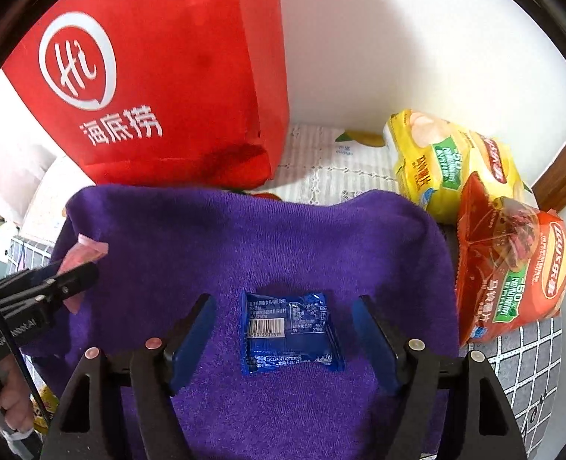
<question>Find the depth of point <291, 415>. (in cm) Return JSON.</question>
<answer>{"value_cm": 11.0}</answer>
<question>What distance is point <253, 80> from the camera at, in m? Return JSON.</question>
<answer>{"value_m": 0.099}</answer>
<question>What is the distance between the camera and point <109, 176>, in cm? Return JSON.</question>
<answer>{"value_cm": 18.0}</answer>
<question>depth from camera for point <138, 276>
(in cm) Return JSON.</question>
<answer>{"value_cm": 16.0}</answer>
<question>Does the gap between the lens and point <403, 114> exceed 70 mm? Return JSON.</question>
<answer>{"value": true}</answer>
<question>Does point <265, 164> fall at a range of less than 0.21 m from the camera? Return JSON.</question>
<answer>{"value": true}</answer>
